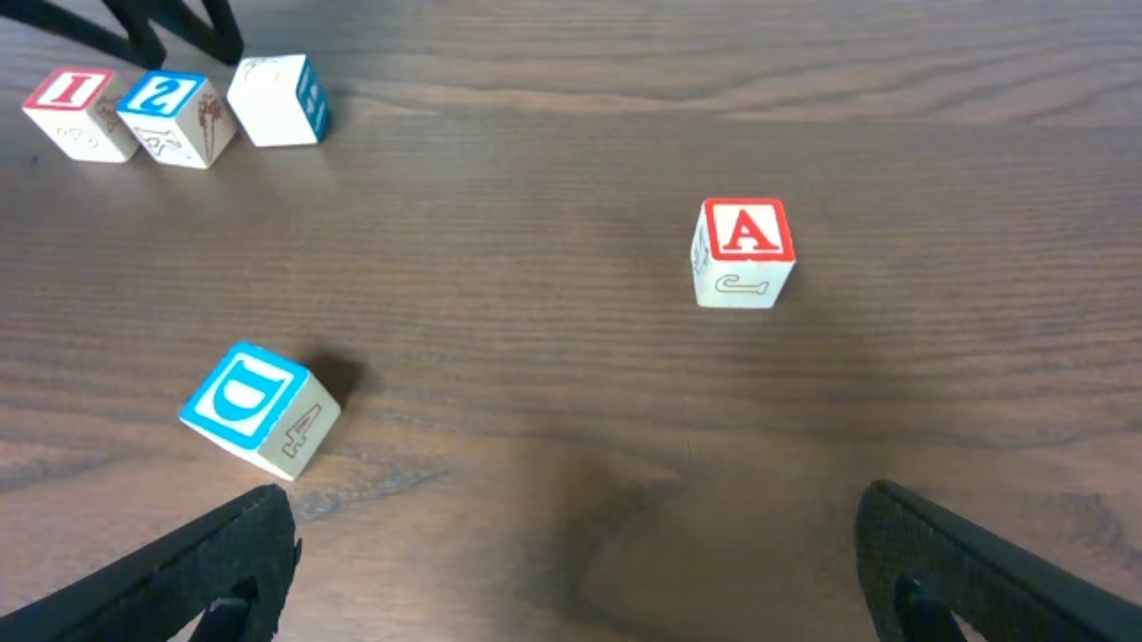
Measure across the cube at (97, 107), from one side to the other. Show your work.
Real span ≈ 4.1 cm
Edge pixels: (59, 146), (121, 84)
Apparent span = sqrt((121 - 59)^2 + (146 - 84)^2) = 88 px
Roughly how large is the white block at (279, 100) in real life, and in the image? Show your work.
Real span ≈ 4.1 cm
Edge pixels: (231, 103), (325, 98)
Apparent span = sqrt((325 - 231)^2 + (103 - 98)^2) = 94 px
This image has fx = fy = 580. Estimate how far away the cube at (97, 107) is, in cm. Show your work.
Distance = focal length * real span / apparent span = 580 * 4.1 / 88 = 27.0 cm
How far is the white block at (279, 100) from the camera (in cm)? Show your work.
Distance = focal length * real span / apparent span = 580 * 4.1 / 94 = 25.3 cm
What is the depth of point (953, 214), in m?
0.248
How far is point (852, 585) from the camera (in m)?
0.173
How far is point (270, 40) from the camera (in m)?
0.324
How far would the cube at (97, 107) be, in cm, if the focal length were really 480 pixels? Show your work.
Distance = focal length * real span / apparent span = 480 * 4.1 / 88 = 22.4 cm
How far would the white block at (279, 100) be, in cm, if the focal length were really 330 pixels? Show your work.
Distance = focal length * real span / apparent span = 330 * 4.1 / 94 = 14.4 cm
